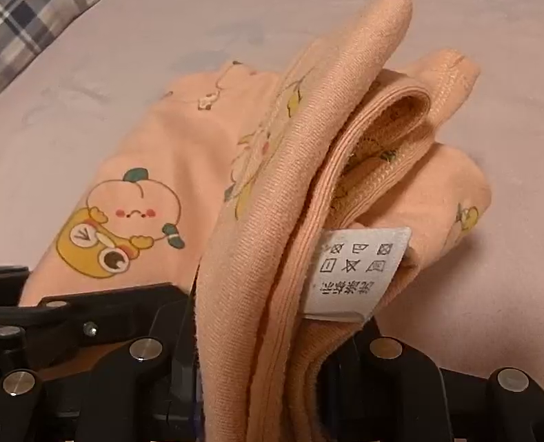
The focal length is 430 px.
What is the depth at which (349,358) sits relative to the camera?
0.263ft

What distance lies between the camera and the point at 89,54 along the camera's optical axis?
364 mm

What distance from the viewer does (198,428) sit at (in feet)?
0.23

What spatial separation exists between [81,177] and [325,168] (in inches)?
8.62

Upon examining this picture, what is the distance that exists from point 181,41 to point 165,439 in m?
0.30

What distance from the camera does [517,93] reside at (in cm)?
16.5

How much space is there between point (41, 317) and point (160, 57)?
249 millimetres

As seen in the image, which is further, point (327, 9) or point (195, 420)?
point (327, 9)

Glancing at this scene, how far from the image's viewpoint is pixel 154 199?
0.502ft

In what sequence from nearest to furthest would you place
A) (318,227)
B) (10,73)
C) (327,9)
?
(318,227), (327,9), (10,73)

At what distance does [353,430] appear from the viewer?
0.228ft

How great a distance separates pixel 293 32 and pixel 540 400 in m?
0.25

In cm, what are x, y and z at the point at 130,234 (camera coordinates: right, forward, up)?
(-5.0, 14.7, -0.6)

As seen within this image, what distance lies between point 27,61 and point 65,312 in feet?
1.44

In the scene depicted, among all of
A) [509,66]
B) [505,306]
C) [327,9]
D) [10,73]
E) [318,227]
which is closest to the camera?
[318,227]

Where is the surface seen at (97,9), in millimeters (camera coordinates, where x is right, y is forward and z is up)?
(-215, 442, 253)

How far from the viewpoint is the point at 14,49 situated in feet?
1.33

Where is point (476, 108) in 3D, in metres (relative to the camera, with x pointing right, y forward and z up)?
(0.091, 0.168, 0.047)

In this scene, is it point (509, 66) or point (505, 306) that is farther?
point (509, 66)

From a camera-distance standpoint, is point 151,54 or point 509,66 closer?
point 509,66

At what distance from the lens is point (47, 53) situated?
42.0 centimetres

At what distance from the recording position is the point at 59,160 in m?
0.27

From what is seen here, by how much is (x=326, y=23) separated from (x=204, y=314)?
0.23 meters
